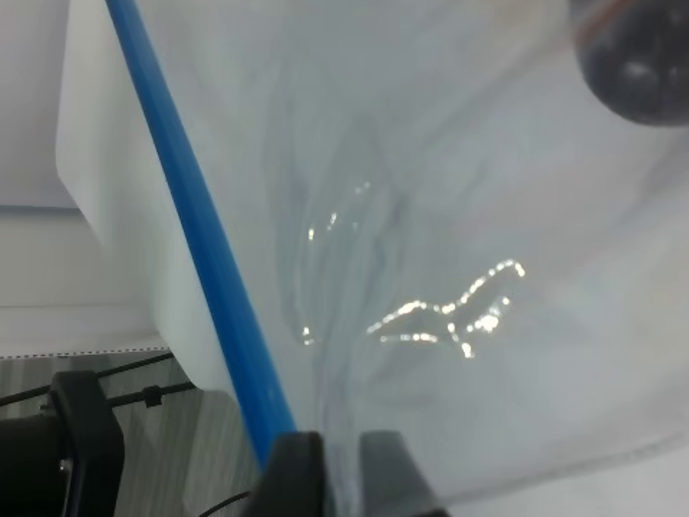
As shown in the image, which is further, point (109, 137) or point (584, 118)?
point (109, 137)

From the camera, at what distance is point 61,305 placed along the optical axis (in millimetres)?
1653

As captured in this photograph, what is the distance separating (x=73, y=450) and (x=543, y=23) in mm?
422

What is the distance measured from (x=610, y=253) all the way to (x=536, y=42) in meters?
0.080

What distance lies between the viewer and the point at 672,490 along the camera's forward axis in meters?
0.245

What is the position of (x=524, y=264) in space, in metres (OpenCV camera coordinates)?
(0.061, 0.002, 0.297)

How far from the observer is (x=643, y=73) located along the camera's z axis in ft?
0.839

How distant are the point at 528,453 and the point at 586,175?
0.092 metres

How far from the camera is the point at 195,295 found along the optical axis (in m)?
0.544

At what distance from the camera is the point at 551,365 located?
0.282m

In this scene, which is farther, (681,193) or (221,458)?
(221,458)

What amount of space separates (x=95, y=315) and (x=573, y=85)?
5.013 ft

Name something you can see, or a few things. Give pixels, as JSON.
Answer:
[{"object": "blue strip", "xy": [195, 226]}]

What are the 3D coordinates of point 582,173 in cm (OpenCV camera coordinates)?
(7.6, -2.7, 28.3)

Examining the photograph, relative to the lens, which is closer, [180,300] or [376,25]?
[376,25]

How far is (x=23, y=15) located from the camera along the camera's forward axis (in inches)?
32.64

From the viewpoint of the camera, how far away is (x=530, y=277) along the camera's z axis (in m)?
0.294

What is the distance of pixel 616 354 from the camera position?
26.6cm
